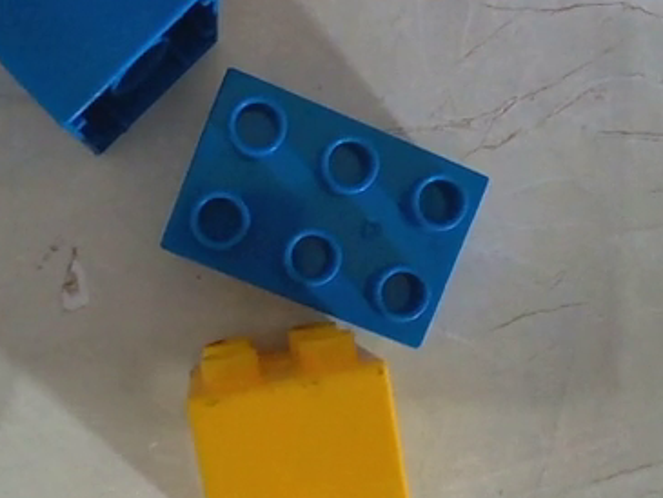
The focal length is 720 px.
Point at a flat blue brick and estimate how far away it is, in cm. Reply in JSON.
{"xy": [326, 231], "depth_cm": 11.8}
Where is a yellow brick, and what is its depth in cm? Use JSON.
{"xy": [306, 482], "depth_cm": 11.1}
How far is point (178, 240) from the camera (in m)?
0.118
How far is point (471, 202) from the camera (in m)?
0.119
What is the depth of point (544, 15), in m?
0.136
